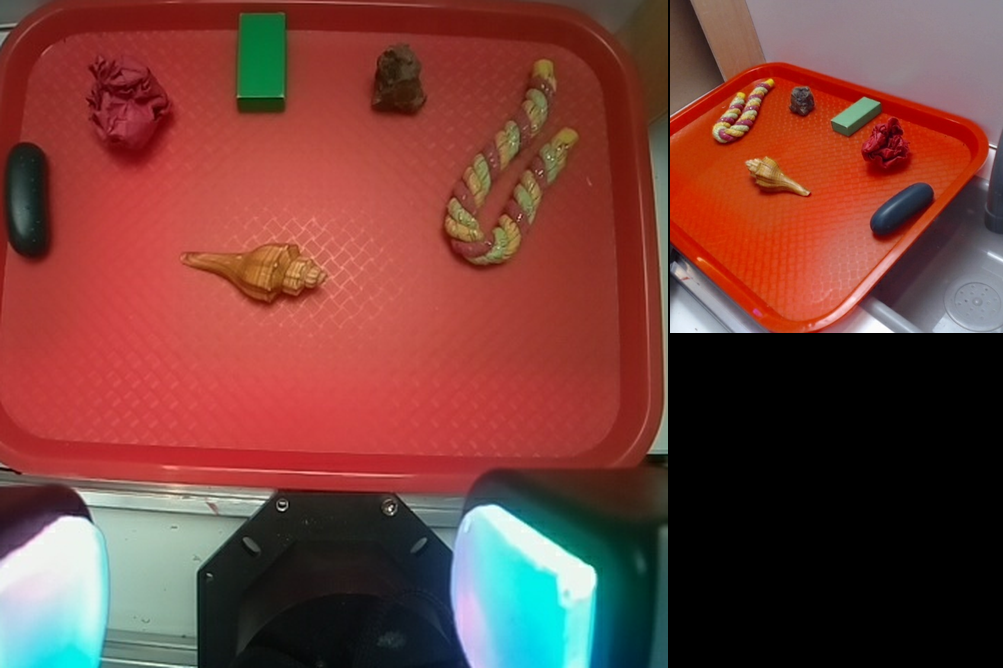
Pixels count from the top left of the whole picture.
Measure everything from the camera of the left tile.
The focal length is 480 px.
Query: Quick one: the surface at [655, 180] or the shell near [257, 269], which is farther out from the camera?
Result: surface at [655, 180]
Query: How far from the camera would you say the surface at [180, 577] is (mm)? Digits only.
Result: 270
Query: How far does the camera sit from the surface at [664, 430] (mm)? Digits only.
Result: 312
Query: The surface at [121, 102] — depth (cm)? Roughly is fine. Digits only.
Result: 26
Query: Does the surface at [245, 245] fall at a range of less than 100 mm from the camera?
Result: nope
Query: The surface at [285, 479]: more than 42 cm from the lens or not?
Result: nope
